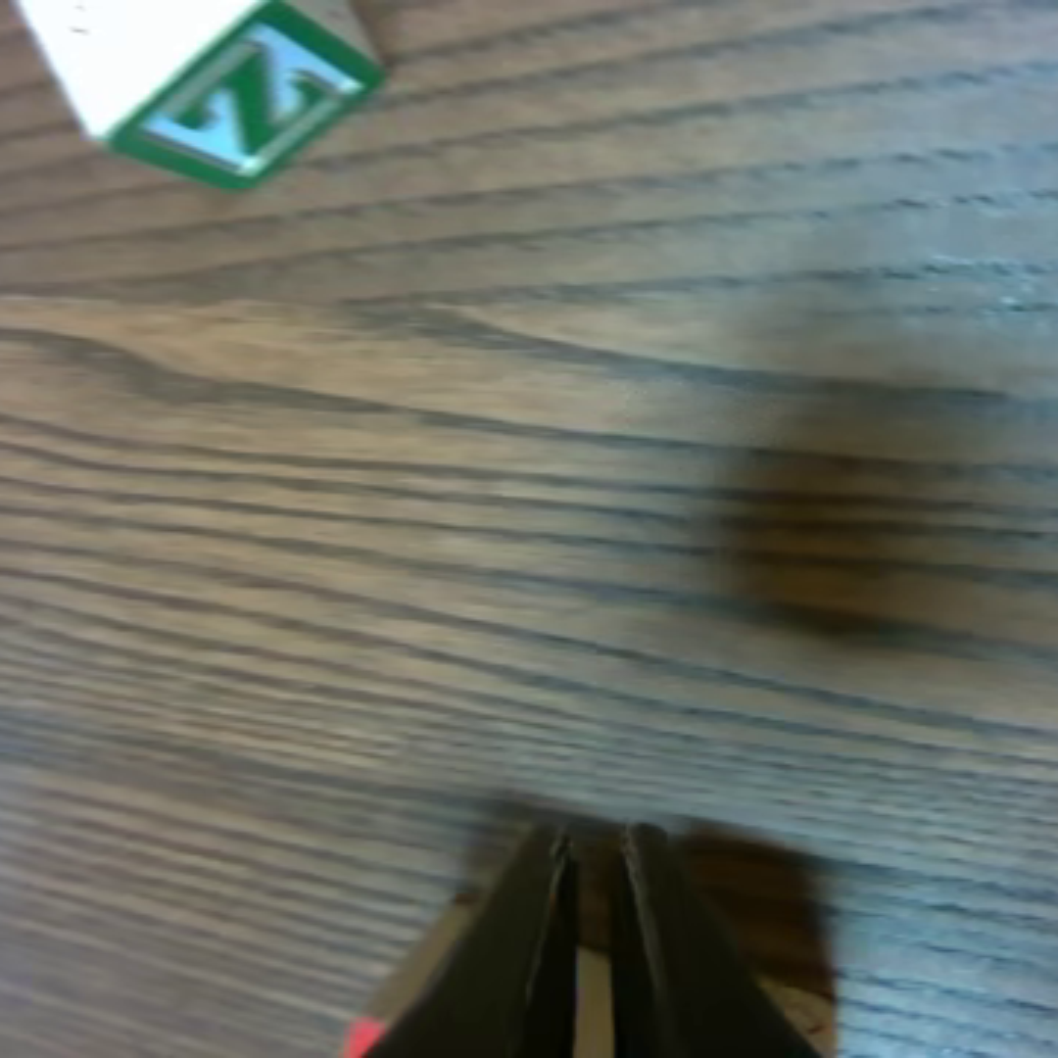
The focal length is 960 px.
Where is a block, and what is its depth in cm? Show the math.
Location: (207, 83)
Edge pixels: (66, 94), (365, 94)
Size in the image = 365 - 66 = 299 px
Real size ≈ 3.8 cm
Depth = focal length · real size / size in the image = 960 · 3.8 / 299 = 12.2 cm
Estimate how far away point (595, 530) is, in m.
0.136
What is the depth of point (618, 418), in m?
0.133
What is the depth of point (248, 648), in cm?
15.4
